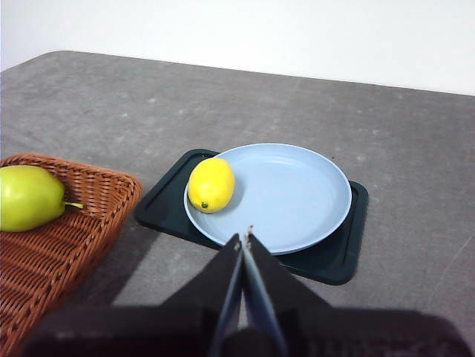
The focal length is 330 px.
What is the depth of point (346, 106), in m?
0.628
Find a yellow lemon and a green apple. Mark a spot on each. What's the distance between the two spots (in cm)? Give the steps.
Yellow lemon: pixel (211, 184), depth ≈ 37.6 cm
Green apple: pixel (29, 198), depth ≈ 35.4 cm
Difference across the image ≈ 18.9 cm
Depth difference = 37.6 − 35.4 = 2.2 cm
Straight-line distance = √(difference across the image² + depth difference²) = √(18.9² + 2.2²) = 19.0 cm
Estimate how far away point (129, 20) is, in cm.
81.0
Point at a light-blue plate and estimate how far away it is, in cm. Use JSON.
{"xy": [297, 193], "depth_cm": 42.4}
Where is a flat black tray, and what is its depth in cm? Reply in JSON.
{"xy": [337, 261], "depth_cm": 35.1}
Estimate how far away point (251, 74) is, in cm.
76.6
